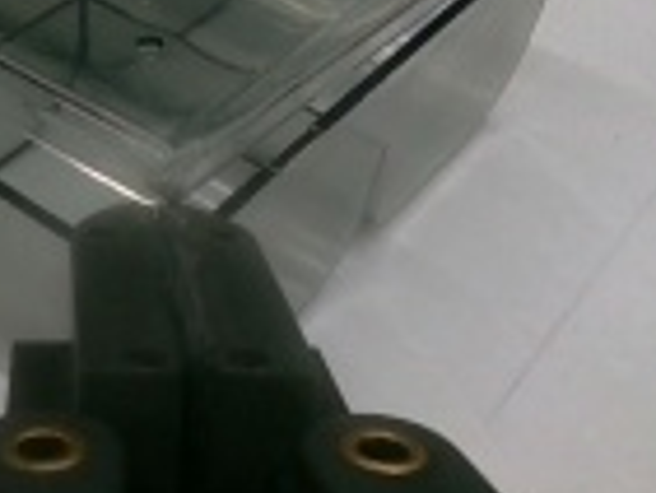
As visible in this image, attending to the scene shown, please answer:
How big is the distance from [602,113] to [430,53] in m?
0.078

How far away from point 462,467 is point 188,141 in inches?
1.79

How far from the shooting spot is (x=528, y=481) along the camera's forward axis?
154 millimetres

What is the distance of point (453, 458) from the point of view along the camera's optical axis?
7.2 cm

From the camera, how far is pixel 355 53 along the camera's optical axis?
140 millimetres

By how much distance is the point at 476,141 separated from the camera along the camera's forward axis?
0.682 feet

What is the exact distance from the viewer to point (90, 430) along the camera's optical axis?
7.0cm

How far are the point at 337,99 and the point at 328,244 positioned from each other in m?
0.032

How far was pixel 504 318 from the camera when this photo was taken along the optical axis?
0.175 m

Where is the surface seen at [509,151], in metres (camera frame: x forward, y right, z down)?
(0.207, 0.033, -0.018)

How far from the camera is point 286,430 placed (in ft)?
0.250

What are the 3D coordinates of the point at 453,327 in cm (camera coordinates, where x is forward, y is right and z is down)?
(17.2, 1.9, 1.3)

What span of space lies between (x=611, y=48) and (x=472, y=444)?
116 millimetres

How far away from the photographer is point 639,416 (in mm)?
166

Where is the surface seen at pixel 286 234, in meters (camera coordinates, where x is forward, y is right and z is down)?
(0.130, -0.006, -0.001)

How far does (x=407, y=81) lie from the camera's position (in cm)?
15.1

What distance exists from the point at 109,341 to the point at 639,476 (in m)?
0.103
